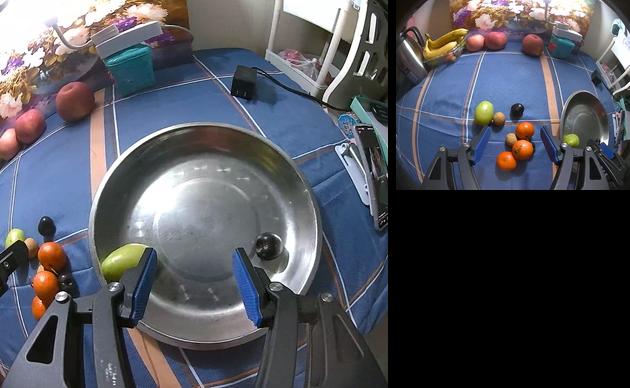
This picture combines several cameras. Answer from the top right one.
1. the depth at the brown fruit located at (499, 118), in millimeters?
Maybe 169 mm.
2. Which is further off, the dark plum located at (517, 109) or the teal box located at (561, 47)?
That would be the teal box.
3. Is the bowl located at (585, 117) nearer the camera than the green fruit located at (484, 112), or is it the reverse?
Going with the green fruit.
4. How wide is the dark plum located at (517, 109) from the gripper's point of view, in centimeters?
Looks like 2.7 cm.
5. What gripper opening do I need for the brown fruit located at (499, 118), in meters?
0.024 m or so.
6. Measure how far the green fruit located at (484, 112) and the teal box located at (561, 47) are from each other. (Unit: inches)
Approximately 12.5 in.
